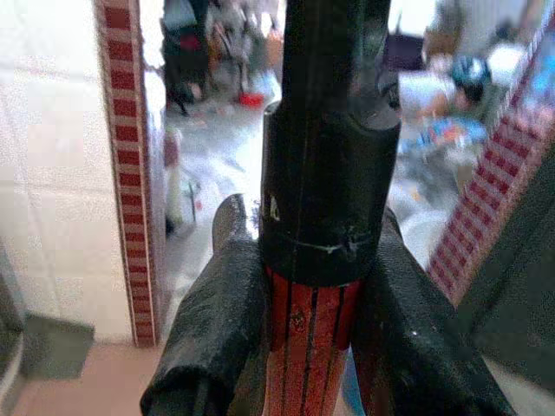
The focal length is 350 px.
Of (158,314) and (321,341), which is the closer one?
(321,341)

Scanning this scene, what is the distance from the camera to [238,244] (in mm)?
72

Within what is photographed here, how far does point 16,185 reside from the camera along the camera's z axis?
0.718 m

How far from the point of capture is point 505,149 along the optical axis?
0.893 meters

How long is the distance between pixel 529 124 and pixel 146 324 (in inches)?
42.89

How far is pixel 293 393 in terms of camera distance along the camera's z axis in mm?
88

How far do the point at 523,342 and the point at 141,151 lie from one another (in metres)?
1.141

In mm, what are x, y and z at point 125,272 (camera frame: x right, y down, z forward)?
(-370, 159, 855)

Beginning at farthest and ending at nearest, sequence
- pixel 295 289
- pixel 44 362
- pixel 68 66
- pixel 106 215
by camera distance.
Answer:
pixel 44 362
pixel 106 215
pixel 68 66
pixel 295 289

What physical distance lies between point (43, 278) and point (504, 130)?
1209 millimetres

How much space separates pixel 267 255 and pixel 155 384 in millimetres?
28

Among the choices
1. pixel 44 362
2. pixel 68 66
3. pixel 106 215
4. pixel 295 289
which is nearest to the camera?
pixel 295 289

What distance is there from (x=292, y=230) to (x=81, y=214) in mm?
820

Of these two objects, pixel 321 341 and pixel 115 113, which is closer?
pixel 321 341

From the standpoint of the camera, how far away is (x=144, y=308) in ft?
3.029

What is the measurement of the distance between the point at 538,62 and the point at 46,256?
1.238 m

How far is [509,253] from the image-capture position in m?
0.942

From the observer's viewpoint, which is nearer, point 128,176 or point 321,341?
point 321,341

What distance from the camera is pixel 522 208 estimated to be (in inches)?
34.26

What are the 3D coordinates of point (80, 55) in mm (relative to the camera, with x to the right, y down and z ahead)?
(-331, -253, 591)

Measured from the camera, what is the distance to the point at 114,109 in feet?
2.066

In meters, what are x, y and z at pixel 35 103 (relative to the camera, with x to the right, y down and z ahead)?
(-0.432, -0.184, 0.629)

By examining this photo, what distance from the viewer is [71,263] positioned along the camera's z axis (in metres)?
0.836
